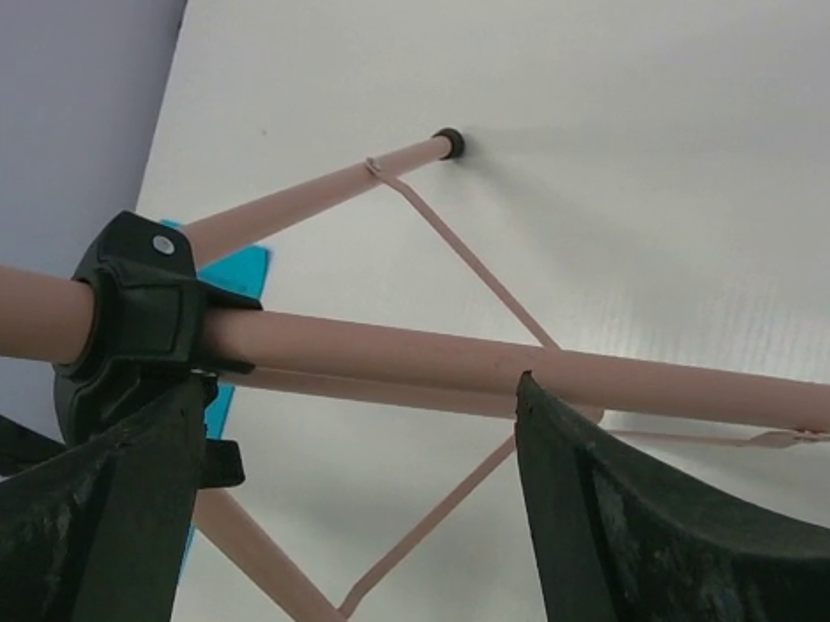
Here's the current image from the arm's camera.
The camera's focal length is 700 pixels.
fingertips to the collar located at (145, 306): 5 cm.
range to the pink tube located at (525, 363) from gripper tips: 4 cm.
